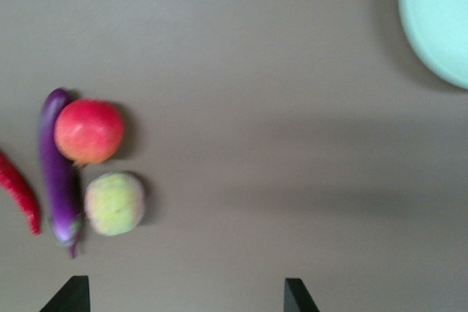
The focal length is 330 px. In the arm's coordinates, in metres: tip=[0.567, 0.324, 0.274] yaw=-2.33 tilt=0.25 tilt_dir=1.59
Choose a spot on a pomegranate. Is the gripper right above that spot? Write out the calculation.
Pomegranate: at (90, 124)
Going straight down, the gripper lands at: (239, 149)
Gap right in the picture ≈ -0.163 m
Gap up in the picture ≈ 0.041 m
Picture right, in the arm's axes = (cos(yaw), sin(yaw)) = (cos(-2.33), sin(-2.33)) = (-0.688, -0.725)
Picture up, in the arm's axes = (-sin(yaw), cos(yaw)) = (0.725, -0.688)
Move = gap right · picture right + gap up · picture up = -0.163 · (-0.688, -0.725) + 0.041 · (0.725, -0.688) = (0.142, 0.090) m
Goal = tip + move = (0.567, 0.324) + (0.142, 0.090) = (0.709, 0.414) m
Length of the move = √(0.142² + 0.090²) = 0.168 m
Lined up (within 0.02 m)? 0.168 ≥ 0.02, so no
